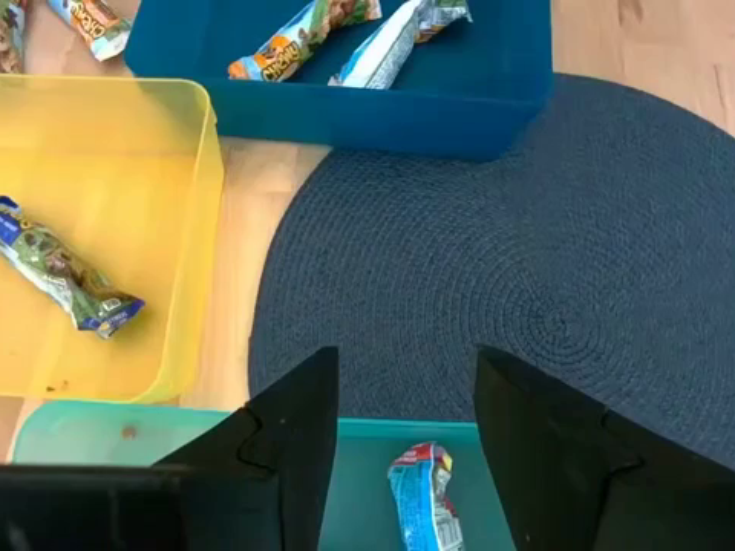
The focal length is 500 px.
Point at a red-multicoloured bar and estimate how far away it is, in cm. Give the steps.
Location: (420, 493)
Opposite edges: (394, 503), (447, 495)
Span in pixels = √((447 − 394)² + (503 − 495)²) = 54 px
True span ≈ 2.7 cm
Distance from the camera = focal length × true span ÷ span in pixels = 500 × 2.7 ÷ 54 = 25.0 cm
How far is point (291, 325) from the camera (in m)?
0.307
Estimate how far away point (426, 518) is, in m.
0.237
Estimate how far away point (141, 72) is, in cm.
30.7
